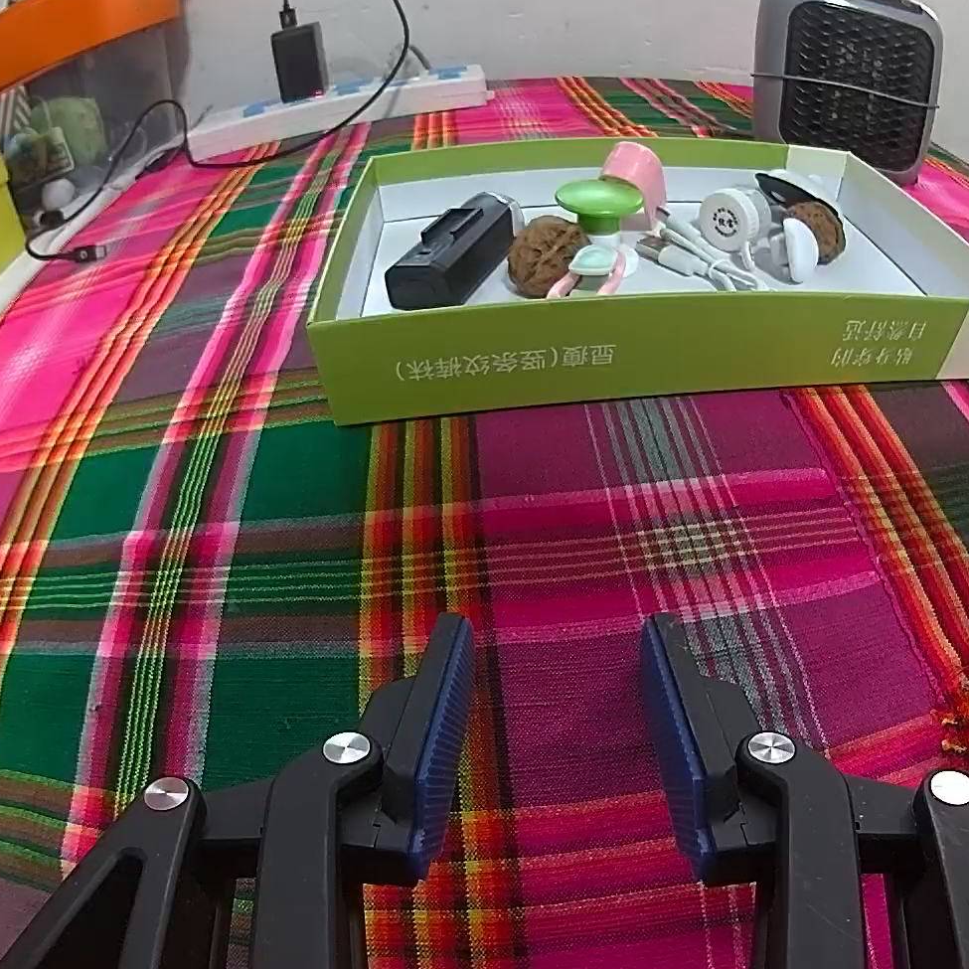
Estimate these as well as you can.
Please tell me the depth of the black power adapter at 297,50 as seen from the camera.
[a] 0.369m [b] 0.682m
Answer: [a] 0.369m
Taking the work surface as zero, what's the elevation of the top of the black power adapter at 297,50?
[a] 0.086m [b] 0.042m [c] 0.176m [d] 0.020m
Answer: [a] 0.086m
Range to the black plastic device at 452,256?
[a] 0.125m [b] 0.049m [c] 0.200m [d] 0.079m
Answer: [c] 0.200m
